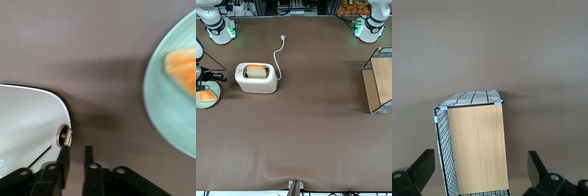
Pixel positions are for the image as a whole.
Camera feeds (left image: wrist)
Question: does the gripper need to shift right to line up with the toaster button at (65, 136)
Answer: no

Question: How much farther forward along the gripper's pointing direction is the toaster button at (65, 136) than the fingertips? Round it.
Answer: 11 centimeters

